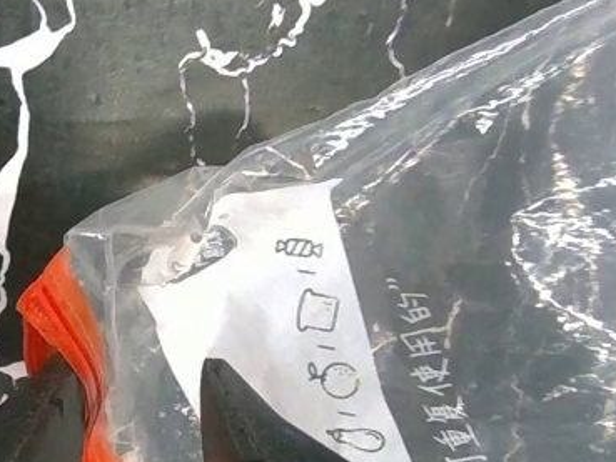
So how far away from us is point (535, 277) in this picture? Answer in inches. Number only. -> 8.6
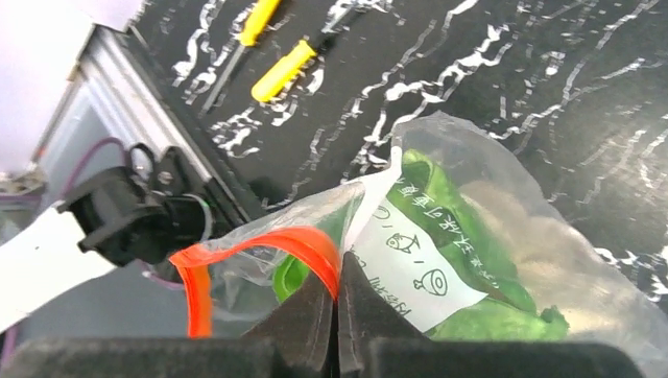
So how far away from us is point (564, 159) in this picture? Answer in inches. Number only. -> 13.7
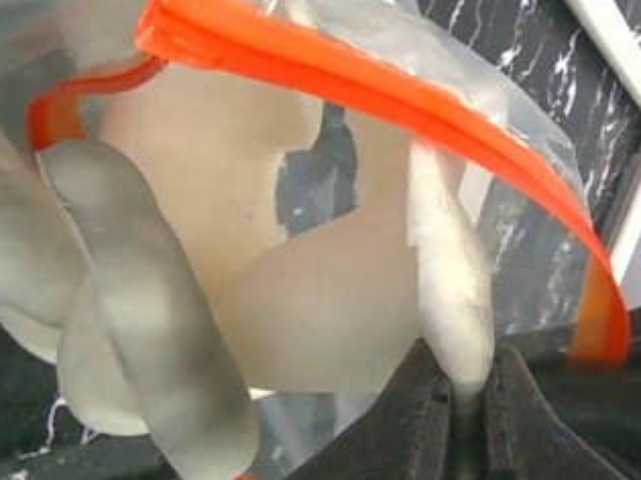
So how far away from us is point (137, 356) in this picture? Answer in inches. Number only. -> 6.3
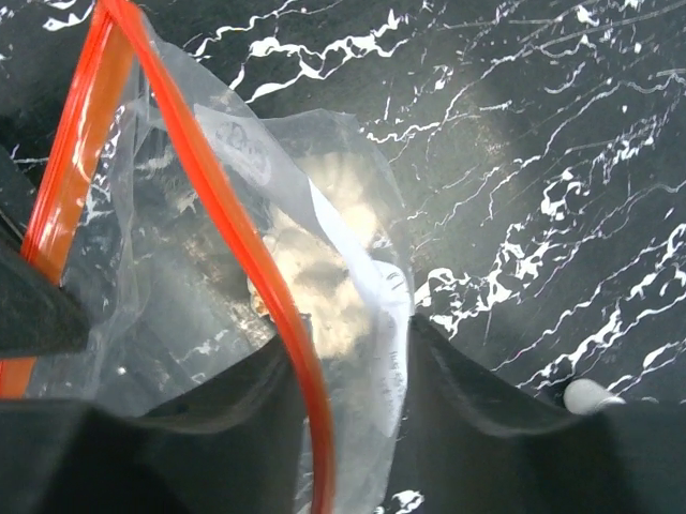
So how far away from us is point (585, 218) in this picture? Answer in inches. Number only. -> 15.2
